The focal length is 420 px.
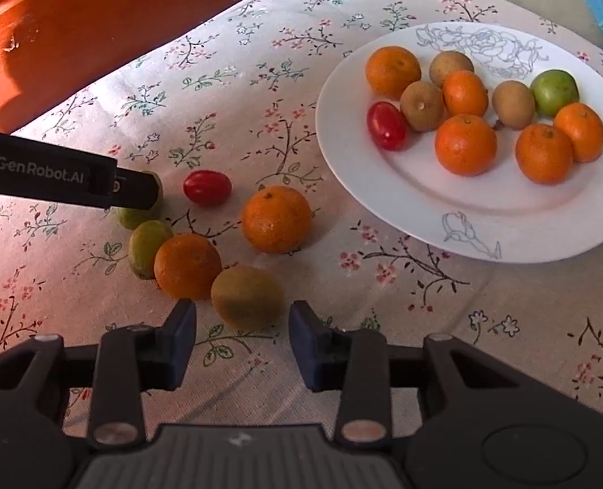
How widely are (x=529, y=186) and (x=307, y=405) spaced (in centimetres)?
15.1

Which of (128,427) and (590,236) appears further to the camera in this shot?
(590,236)

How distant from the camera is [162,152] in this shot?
26.3cm

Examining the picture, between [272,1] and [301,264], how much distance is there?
11.55 inches

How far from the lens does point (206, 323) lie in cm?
18.6

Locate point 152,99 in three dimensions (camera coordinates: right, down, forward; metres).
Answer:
(-0.116, -0.115, 0.304)

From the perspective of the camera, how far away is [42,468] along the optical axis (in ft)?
0.14

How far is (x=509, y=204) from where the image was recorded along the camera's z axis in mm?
190

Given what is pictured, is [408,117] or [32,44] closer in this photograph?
[408,117]

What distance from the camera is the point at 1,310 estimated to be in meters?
0.20

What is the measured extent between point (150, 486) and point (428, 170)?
0.20 metres

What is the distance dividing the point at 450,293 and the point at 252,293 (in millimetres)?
87

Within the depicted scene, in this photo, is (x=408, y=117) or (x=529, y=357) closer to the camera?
(x=529, y=357)

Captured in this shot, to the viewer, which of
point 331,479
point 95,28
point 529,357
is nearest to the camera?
point 331,479

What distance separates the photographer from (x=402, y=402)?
142 mm

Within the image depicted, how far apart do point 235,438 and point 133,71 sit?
0.36 m

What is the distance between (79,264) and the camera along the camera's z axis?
0.710 ft

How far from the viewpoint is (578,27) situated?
10.03 inches

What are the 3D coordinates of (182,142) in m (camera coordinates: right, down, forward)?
(-0.078, -0.068, 0.266)

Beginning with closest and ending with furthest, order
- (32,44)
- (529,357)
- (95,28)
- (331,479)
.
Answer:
(331,479) < (529,357) < (32,44) < (95,28)

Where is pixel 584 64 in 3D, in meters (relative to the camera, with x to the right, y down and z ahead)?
(0.202, -0.116, 0.225)

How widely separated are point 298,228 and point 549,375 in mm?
131

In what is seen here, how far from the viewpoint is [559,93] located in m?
0.20
